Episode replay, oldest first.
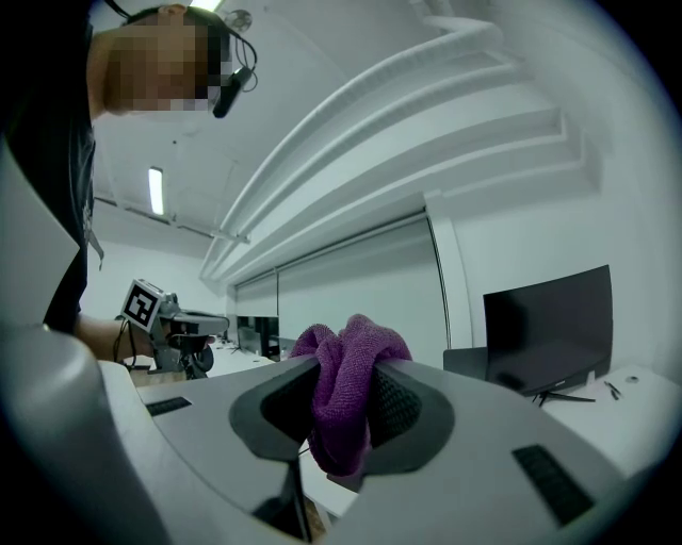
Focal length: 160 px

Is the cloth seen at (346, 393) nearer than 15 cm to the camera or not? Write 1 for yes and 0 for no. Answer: 1
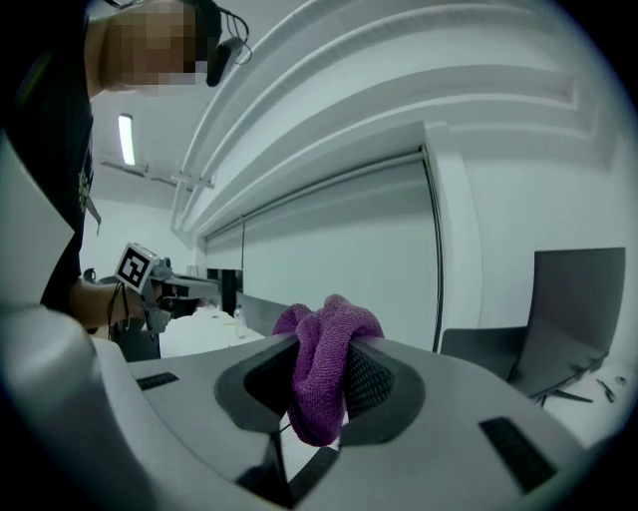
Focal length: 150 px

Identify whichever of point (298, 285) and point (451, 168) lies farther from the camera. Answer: point (298, 285)
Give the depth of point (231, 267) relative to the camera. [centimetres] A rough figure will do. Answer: 174
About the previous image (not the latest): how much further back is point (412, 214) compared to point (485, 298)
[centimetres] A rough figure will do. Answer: 62
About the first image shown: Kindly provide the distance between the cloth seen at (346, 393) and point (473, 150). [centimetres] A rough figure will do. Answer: 115
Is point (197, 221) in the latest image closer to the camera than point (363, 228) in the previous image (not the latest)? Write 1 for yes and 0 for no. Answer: 0
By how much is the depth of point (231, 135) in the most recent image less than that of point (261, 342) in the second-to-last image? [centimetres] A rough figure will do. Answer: 75
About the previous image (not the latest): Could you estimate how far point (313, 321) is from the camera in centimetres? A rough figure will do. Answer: 143
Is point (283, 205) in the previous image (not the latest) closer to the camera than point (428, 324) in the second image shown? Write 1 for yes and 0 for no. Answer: 0
